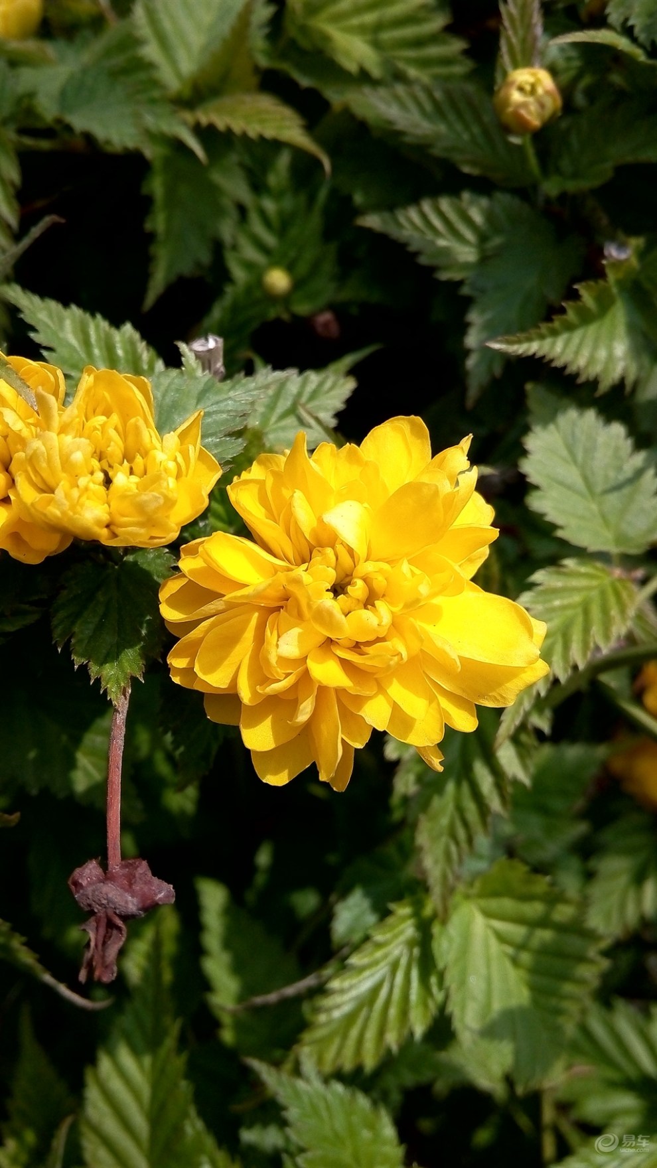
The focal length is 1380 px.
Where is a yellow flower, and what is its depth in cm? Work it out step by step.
Location: (350, 606)
Edge pixels: (188, 687), (490, 525)
Size in the image = √((490 - 188)² + (687 - 525)²) = 343 px
Actual size ≈ 3.9 cm
Distance = focal length · actual size / size in the image = 1380 · 3.9 / 343 = 15.7 cm
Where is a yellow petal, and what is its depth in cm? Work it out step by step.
Location: (488, 628)
Edge pixels: (440, 606), (538, 652)
Size in the image = √((538 - 440)² + (652 - 606)²) = 108 px
Actual size ≈ 1.3 cm
Distance = focal length · actual size / size in the image = 1380 · 1.3 / 108 = 16.6 cm
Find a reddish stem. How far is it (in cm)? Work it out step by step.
Location: (115, 779)
Edge pixels: (110, 871), (127, 686)
Size in the image = √((127 - 110)² + (871 - 686)²) = 186 px
Actual size ≈ 2.1 cm
Distance = focal length · actual size / size in the image = 1380 · 2.1 / 186 = 15.6 cm
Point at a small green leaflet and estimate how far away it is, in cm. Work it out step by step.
Location: (518, 967)
Edge pixels: (504, 860), (532, 1084)
Size in the image = √((532 - 504)² + (1084 - 860)²) = 226 px
Actual size ≈ 3.7 cm
Distance = focal length · actual size / size in the image = 1380 · 3.7 / 226 = 22.6 cm
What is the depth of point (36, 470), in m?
0.153
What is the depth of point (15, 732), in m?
0.194
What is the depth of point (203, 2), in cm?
22.7
